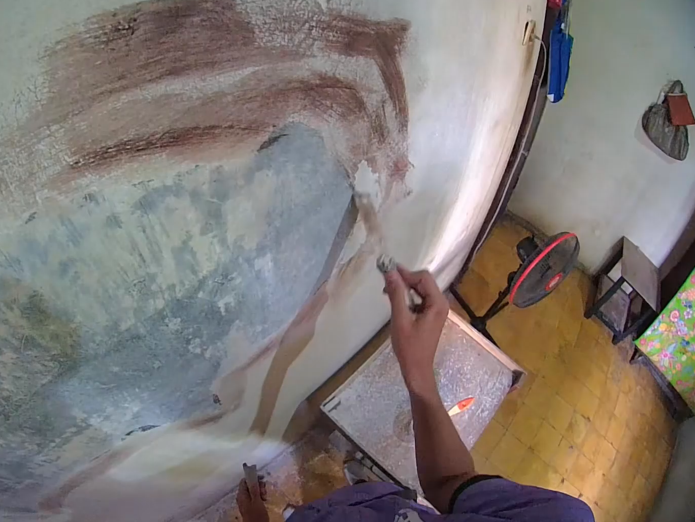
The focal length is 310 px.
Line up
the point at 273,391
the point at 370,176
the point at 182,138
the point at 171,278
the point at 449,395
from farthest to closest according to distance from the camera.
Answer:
the point at 449,395
the point at 273,391
the point at 370,176
the point at 171,278
the point at 182,138

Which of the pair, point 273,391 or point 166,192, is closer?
point 166,192

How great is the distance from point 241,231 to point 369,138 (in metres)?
0.186

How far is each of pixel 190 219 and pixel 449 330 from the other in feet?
3.144

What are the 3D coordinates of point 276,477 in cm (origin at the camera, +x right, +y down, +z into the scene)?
(-29.4, 104.8, 121.2)

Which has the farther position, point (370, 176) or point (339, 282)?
point (339, 282)

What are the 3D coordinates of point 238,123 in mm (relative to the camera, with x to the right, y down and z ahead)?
(-77, -101, 203)

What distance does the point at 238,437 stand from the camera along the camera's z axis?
64.5 centimetres

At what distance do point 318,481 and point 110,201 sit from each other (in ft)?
5.014

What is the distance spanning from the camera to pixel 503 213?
91.69 inches

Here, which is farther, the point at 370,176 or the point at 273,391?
the point at 273,391

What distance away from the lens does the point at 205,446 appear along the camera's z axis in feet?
1.749

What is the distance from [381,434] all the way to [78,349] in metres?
0.799

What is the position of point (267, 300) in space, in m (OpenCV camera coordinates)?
(-0.100, 0.051, 0.383)

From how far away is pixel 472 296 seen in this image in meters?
1.908

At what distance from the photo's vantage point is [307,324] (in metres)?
0.524

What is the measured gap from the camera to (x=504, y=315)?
1831 mm

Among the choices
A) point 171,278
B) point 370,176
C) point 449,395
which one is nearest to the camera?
point 171,278

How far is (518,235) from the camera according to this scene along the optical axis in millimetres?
2236

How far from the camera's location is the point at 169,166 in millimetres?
178

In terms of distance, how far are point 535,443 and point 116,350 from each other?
198.9cm

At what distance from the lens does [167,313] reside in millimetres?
254

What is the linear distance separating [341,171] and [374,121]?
0.070m
